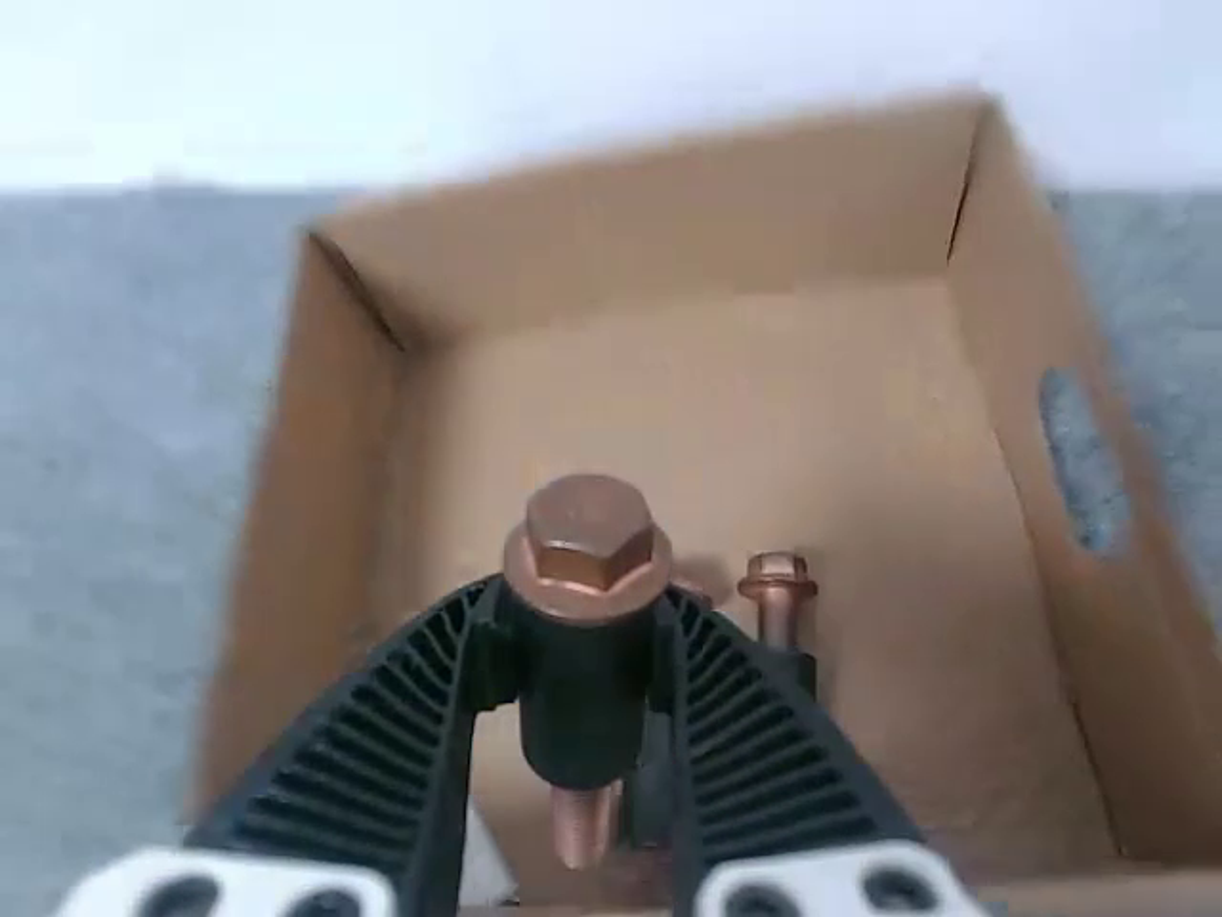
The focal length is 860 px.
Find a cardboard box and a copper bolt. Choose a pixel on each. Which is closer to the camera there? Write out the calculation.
Cardboard box: pixel (795, 325), depth ≈ 28.6 cm
Copper bolt: pixel (778, 583), depth ≈ 22.9 cm
Comparison: 22.9 < 28.6
Closer: copper bolt
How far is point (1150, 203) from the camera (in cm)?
29.2
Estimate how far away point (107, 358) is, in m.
0.334
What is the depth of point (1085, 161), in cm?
29.0
